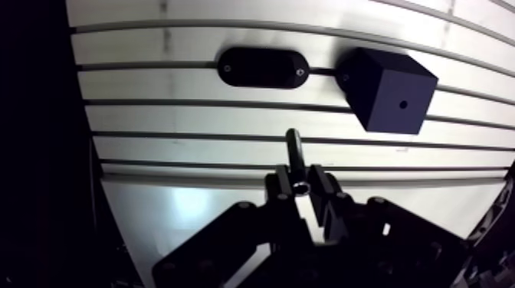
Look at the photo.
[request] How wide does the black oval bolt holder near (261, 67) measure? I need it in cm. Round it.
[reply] 4 centimeters
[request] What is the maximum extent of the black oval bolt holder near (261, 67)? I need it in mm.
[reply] 106 millimeters
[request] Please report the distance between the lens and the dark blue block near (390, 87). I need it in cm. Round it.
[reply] 27 centimeters
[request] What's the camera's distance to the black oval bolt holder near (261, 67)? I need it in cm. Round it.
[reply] 31 centimeters
